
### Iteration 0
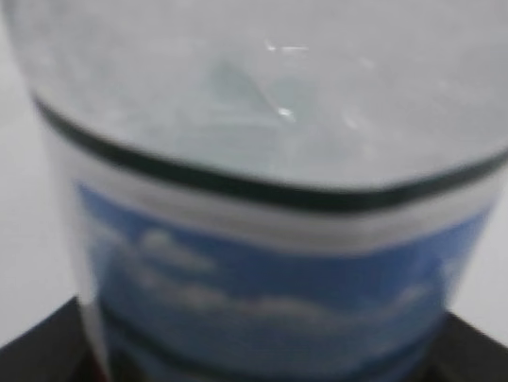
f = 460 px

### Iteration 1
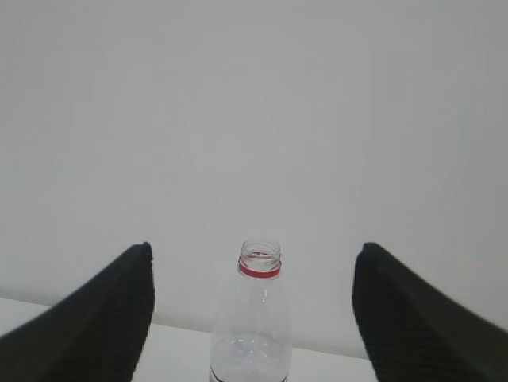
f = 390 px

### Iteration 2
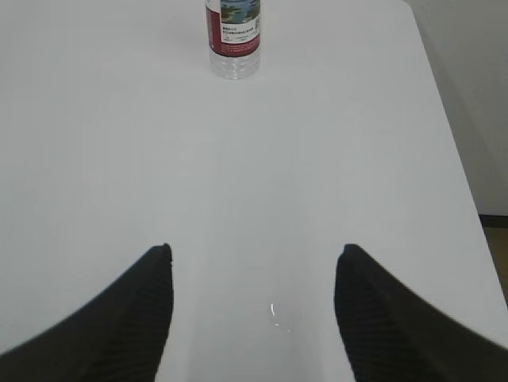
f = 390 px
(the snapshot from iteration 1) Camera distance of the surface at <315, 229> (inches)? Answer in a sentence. In camera coordinates, the surface at <315, 229> has a depth of 19.0 in.
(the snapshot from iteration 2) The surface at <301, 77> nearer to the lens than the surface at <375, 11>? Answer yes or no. yes
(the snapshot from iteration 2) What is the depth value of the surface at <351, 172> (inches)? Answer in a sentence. The depth of the surface at <351, 172> is 16.1 in.
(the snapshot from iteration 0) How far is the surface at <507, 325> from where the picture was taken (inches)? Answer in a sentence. The distance between the lens and the surface at <507, 325> is 9.7 in.
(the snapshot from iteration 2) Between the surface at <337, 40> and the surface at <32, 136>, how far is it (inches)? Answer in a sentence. The distance from the surface at <32, 136> to the surface at <337, 40> is 15.7 in.
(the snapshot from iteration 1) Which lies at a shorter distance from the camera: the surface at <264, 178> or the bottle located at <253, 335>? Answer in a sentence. Comparing how far the surface at <264, 178> and the bottle located at <253, 335> are from the camera, the nearer is the bottle located at <253, 335>.
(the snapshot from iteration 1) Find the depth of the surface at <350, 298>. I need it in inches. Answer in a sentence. The surface at <350, 298> has a depth from the camera of 19.8 in.
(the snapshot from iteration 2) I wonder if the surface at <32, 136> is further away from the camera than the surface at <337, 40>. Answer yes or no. no
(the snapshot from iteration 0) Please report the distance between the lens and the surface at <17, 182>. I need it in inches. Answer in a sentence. As far as I can tell, the surface at <17, 182> is 12.0 in from the camera.
